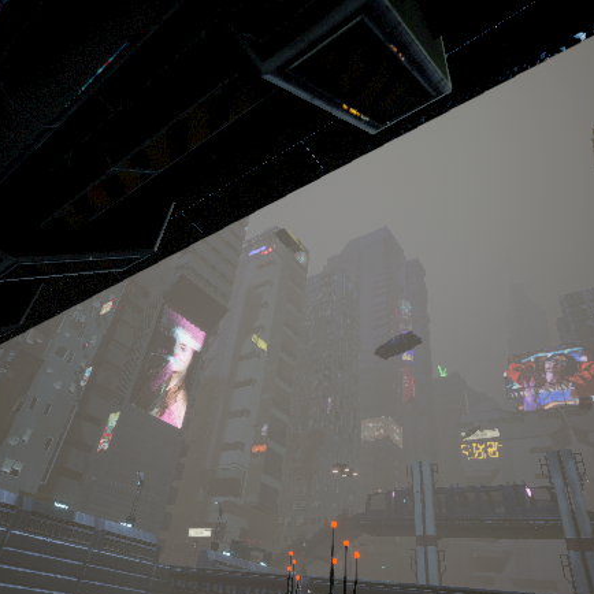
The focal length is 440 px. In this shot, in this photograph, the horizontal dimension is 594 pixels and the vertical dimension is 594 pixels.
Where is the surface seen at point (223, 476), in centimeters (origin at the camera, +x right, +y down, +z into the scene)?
(-1249, 3036, 7154)

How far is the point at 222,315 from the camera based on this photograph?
62.5 metres

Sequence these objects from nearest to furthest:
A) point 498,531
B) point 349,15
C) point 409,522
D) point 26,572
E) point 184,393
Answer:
point 349,15
point 26,572
point 498,531
point 409,522
point 184,393

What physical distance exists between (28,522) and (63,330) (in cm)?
2296

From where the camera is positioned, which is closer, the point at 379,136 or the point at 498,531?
the point at 379,136

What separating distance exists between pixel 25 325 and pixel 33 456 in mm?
42930

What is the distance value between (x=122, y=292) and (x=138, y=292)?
4.50 metres

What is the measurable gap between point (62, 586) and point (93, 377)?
25.1m

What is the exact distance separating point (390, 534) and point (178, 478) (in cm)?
2739

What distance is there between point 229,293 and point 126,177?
63.4 meters

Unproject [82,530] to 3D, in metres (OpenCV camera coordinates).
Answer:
(-15.52, 16.89, 29.96)

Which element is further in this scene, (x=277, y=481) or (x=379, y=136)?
(x=277, y=481)

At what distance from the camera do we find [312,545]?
54.9 m

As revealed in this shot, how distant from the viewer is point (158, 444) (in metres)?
49.6

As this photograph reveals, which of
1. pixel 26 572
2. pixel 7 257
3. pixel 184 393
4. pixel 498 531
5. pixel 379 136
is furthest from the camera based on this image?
pixel 184 393

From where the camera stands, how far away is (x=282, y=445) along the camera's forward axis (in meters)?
77.5

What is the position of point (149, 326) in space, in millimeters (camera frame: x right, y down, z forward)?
(-18778, 3834, 54293)

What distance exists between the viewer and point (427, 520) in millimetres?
47555

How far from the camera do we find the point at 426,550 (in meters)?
45.9

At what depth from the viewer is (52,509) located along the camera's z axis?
2904cm

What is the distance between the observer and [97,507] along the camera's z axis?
4162 cm

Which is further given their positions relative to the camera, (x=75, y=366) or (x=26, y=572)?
(x=75, y=366)

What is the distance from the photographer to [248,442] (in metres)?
74.5
